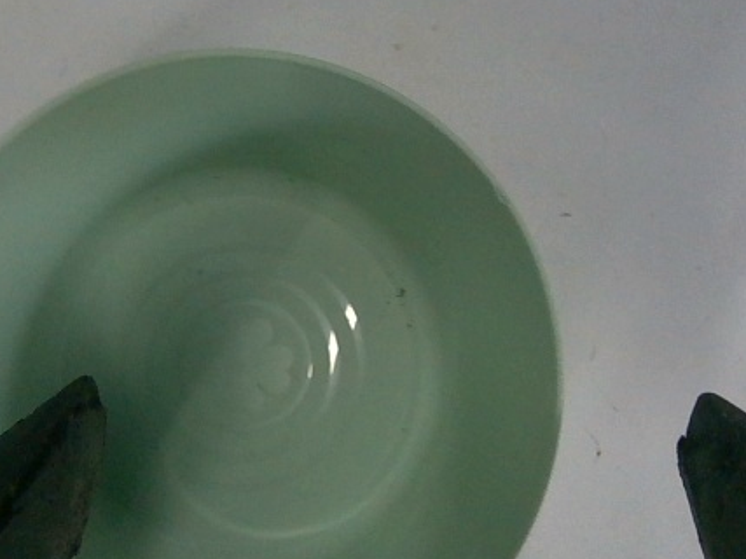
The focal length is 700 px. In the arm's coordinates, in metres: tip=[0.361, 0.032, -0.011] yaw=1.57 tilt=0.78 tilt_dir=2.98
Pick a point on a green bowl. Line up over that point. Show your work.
Green bowl: pixel (294, 289)
Where the gripper would land: (333, 408)
Error right in the picture ≈ -0.010 m
Error up in the picture ≈ 0.027 m
Picture right, in the arm's axes = (cos(yaw), sin(yaw)) = (cos(1.57), sin(1.57)) = (0.001, 1.000)
Picture up, in the arm's axes = (-sin(yaw), cos(yaw)) = (-1.000, 0.001)
Move = error right × picture right + error up × picture up = -0.010 × (0.001, 1.000) + 0.027 × (-1.000, 0.001) = (-0.027, -0.010) m
Goal = tip + move = (0.361, 0.032) + (-0.027, -0.010) = (0.334, 0.022) m
Length of the move = √((-0.027)² + (-0.010)²) = 0.029 m
Lined up before moving (within 0.02 m)? 0.029 ≥ 0.02, so no
